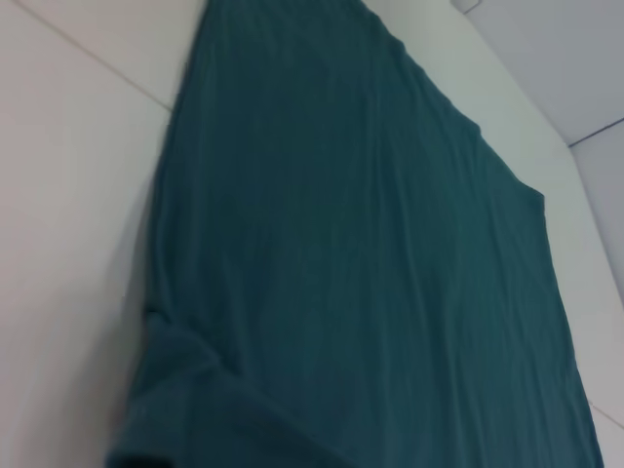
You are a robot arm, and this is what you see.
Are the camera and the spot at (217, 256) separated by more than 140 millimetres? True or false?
True
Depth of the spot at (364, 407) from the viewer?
329 millimetres
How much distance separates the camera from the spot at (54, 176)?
243 millimetres
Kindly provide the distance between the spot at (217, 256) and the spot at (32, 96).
106 millimetres
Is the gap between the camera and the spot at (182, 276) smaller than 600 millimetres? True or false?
True
